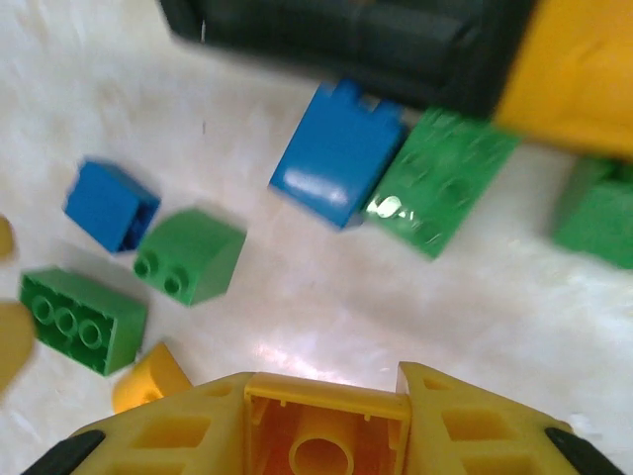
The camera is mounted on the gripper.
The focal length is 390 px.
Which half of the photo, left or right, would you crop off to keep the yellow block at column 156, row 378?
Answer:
right
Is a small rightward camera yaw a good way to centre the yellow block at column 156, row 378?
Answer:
no
